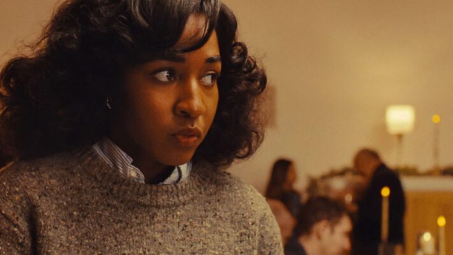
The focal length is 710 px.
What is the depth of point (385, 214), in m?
2.24
